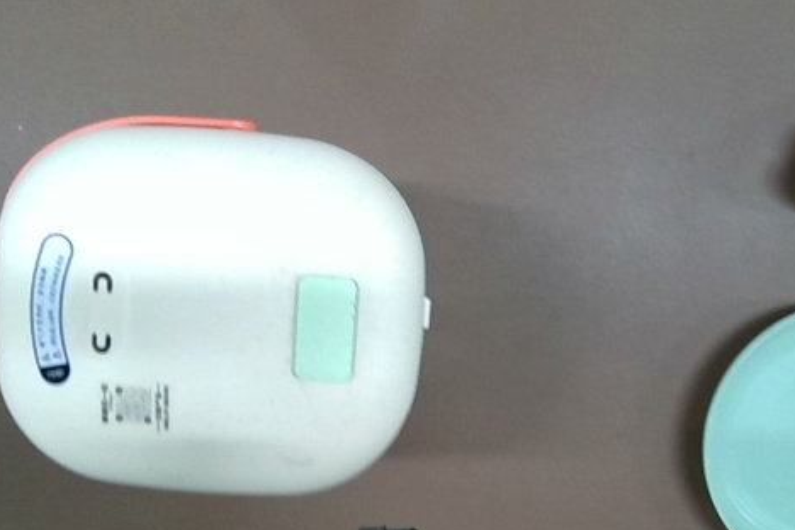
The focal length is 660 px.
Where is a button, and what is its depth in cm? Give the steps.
Pixel: (327, 313)
Edge pixels: (322, 381), (328, 276)
Span in pixels = sqrt((328 - 322)**2 + (381 - 276)**2) = 105 px
True span ~ 4.4 cm
Distance from the camera = focal length * true span / span in pixels = 660 * 4.4 / 105 = 27.7 cm
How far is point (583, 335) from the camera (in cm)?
45.6
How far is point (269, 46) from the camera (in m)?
0.437
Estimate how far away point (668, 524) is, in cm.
46.9
